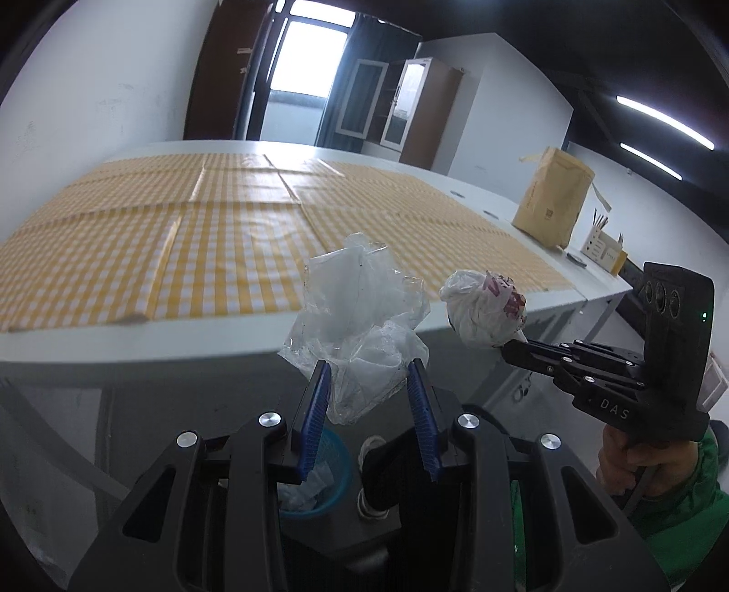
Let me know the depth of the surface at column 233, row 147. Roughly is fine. 81 centimetres
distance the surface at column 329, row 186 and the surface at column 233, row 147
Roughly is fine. 53 centimetres
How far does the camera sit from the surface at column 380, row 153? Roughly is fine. 279 centimetres
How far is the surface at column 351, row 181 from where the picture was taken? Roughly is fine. 69 centimetres
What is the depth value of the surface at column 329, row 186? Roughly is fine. 60 centimetres
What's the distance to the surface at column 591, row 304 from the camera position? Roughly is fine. 56 centimetres
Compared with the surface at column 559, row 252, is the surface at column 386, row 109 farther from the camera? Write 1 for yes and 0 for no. 1
